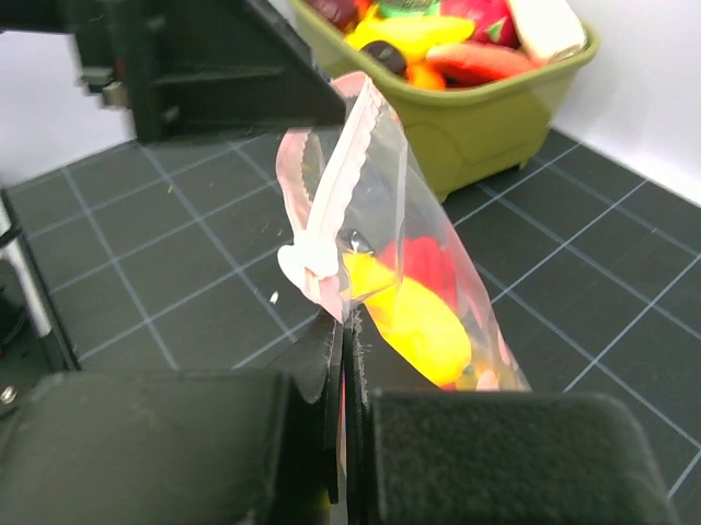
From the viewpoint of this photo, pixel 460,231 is 52 cm away.
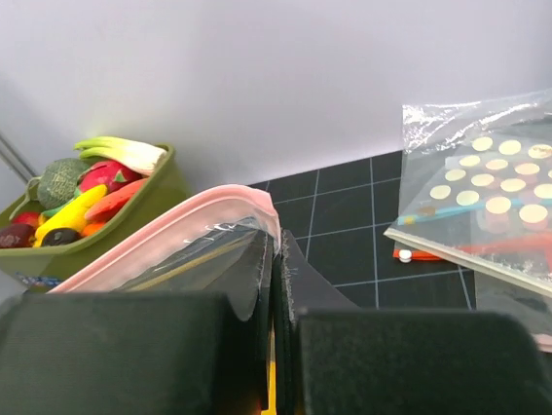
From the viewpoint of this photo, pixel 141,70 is 72 cm away.
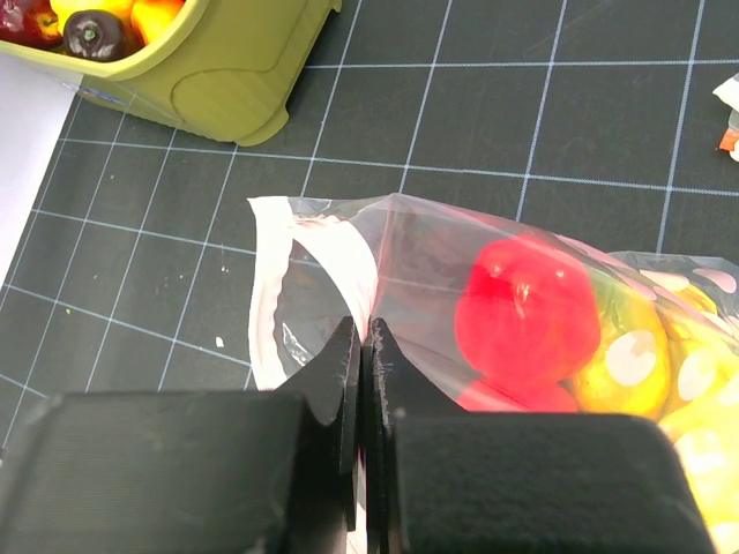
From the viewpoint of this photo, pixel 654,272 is 32 cm away.
